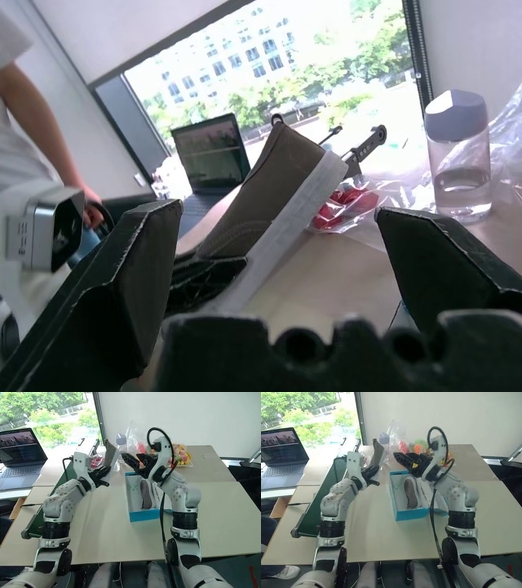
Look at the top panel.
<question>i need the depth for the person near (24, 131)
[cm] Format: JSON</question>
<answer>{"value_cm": 76.3}</answer>
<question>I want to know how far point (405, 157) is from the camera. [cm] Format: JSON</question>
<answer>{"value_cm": 51.5}</answer>
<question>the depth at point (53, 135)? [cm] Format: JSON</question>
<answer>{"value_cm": 78.2}</answer>
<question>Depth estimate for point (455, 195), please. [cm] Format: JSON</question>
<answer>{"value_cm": 35.4}</answer>
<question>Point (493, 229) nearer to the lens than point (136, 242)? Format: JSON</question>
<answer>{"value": false}</answer>
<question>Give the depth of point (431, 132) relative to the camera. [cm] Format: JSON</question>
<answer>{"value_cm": 33.2}</answer>
